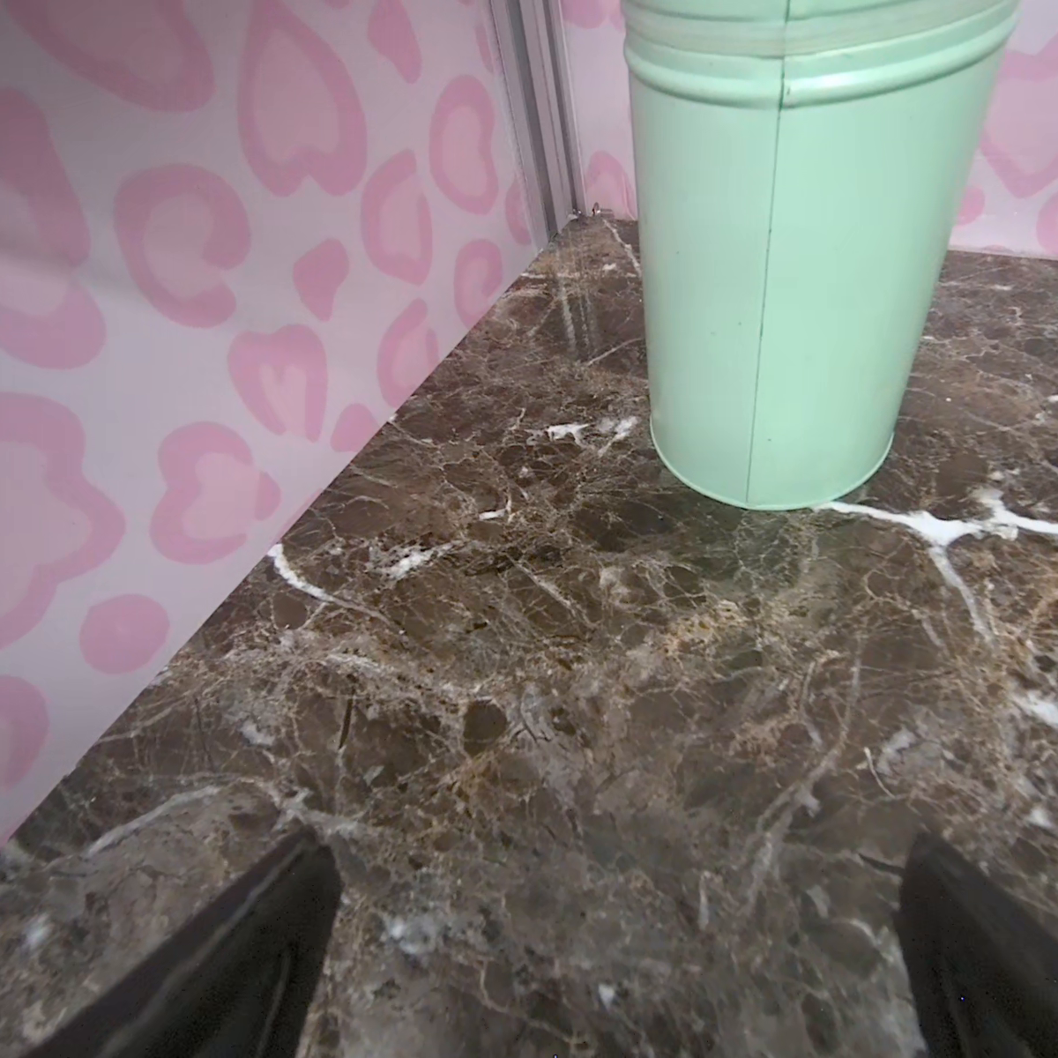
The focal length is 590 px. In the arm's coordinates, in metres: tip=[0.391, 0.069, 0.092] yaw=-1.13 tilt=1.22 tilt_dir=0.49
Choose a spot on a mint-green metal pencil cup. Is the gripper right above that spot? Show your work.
Mint-green metal pencil cup: pixel (808, 112)
Where the gripper would land: (647, 956)
Offset right in the picture: about 0.053 m
Offset up in the picture: about 0.131 m
Picture right, in the arm's axes = (cos(yaw), sin(yaw)) = (cos(-1.13), sin(-1.13)) = (0.427, -0.904)
Picture up, in the arm's axes = (-sin(yaw), cos(yaw)) = (0.904, 0.427)
Move = offset right * picture right + offset up * picture up = 0.053 * (0.427, -0.904) + 0.131 * (0.904, 0.427) = (0.141, 0.008) m
New position = tip + move = (0.391, 0.069) + (0.141, 0.008) = (0.532, 0.077) m
Length of the move = sqrt(0.141^2 + 0.008^2) = 0.141 m
Lined up (within 0.02 m)? 0.141 >= 0.02, so no
